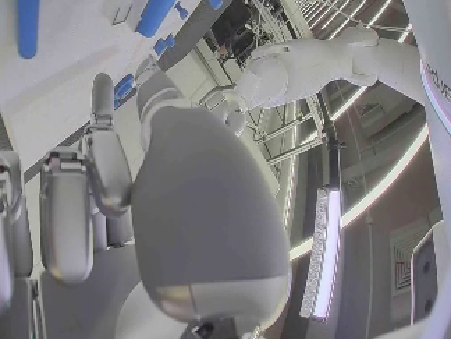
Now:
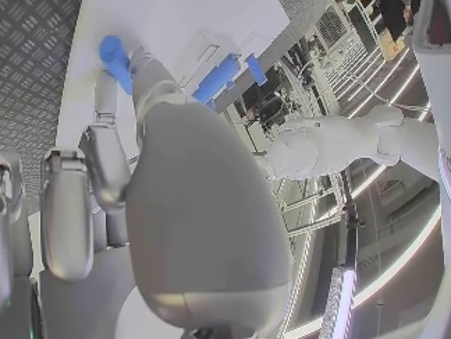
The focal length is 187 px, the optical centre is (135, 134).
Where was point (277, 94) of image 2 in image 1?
[248, 26]
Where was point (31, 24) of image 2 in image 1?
out of view
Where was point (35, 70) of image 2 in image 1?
out of view
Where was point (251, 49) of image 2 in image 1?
out of view
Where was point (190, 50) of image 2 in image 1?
out of view
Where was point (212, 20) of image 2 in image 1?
out of view
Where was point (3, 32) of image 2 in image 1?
out of view
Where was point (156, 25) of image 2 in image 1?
out of view
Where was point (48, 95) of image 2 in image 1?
out of view
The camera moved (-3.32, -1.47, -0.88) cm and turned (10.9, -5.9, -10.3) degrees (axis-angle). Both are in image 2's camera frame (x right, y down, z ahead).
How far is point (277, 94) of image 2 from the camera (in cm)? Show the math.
In image 1: (248, 26)
Lens distortion: too large to triangulate
Estimated depth ~ 160.6 cm
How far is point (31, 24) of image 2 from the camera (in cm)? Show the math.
In image 1: out of view, so can't triangulate
Estimated depth ~ 7.5 cm
